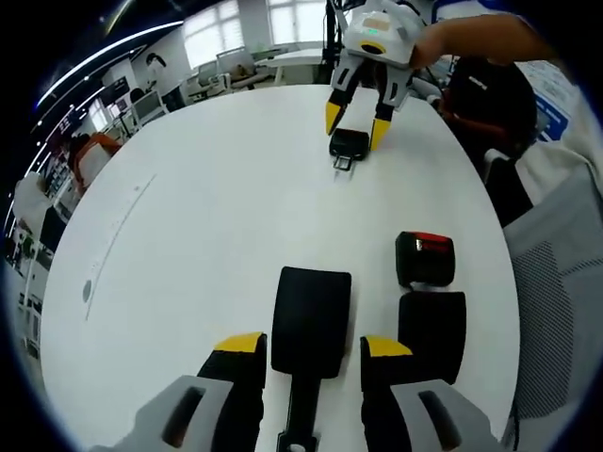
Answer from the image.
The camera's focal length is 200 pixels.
The distance from the camera to point column 211, row 91 is 2.119 metres.
The depth of point column 393, row 224 is 0.188 metres.
Seen from the camera, of point column 212, row 165 and point column 455, row 213 the further one is point column 212, row 165.
As for point column 225, row 105 and point column 343, row 372, the farther away is point column 225, row 105.
Point column 282, row 266 sits 0.172 metres from the camera.
